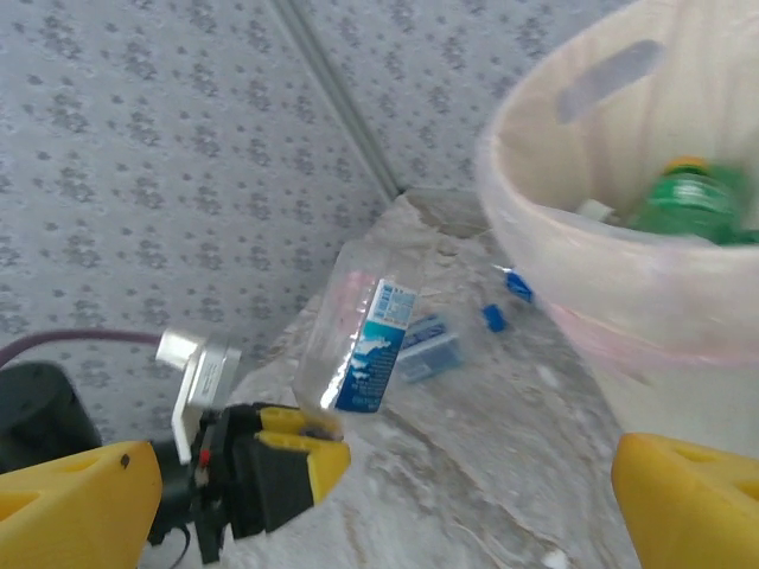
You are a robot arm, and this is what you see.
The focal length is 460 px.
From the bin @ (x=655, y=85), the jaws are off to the left as seen in the photo.
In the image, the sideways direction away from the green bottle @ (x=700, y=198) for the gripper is left.
